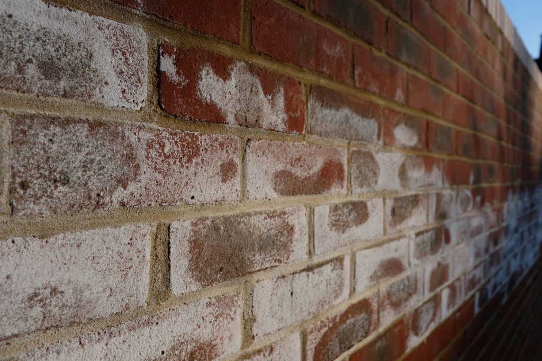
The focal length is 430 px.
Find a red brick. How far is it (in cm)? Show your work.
Position in the image: (116, 165)
Opposite edges: (12, 164), (238, 169)
Size in pixels = √((238 - 12)² + (169 - 164)²) = 226 px
Physical size ≈ 18.0 cm
Distance = focal length × physical size / size in pixels = 430 × 18.0 / 226 = 34.2 cm
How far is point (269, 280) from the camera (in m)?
0.468
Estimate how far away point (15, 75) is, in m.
0.299
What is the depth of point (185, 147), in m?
0.387
